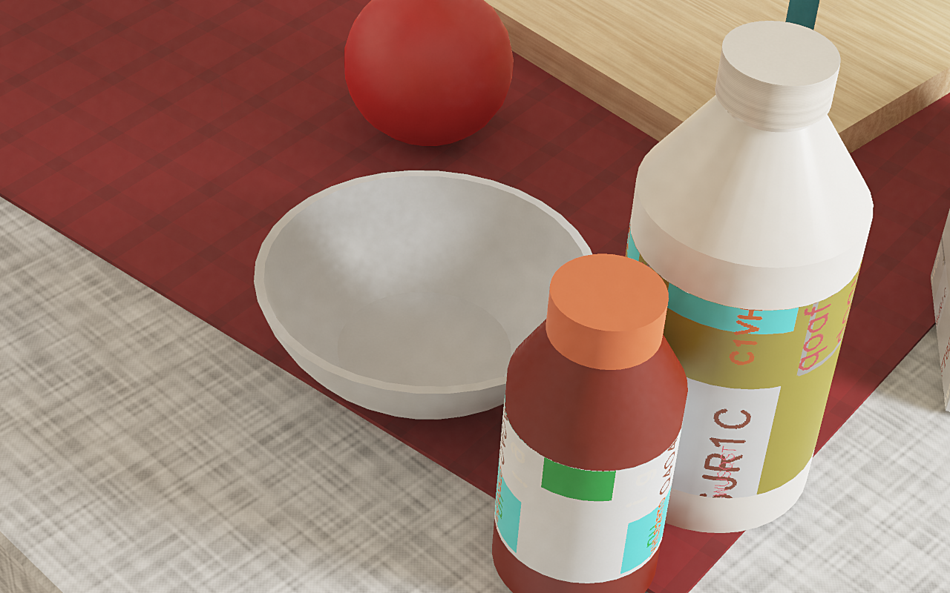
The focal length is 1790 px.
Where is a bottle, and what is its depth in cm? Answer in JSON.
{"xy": [753, 271], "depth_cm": 46.0}
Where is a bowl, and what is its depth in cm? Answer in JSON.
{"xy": [413, 287], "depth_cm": 59.4}
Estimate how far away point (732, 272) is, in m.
0.462
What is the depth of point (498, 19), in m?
0.645
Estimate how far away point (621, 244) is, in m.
0.625
